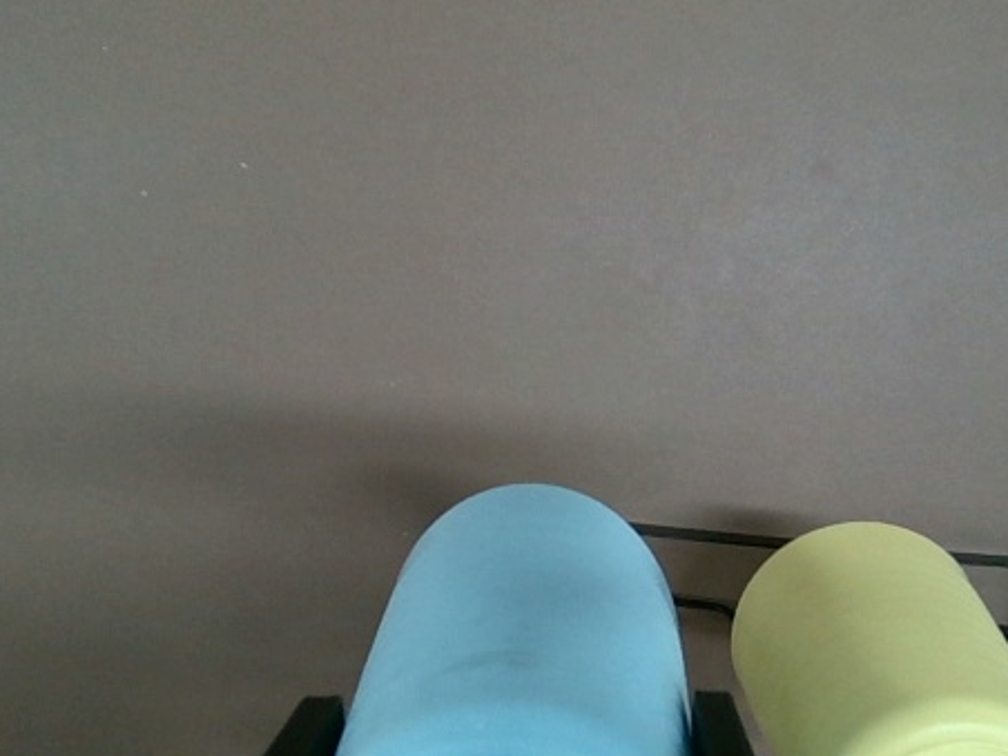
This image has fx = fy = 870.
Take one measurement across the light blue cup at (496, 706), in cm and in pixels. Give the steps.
Physical span ~ 5.6 cm
Endpoints: (351, 706), (690, 706)
Span in pixels = 690 - 351 = 339 px
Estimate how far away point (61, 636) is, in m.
0.344
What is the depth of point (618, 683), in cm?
13.6
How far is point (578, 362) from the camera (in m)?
0.334
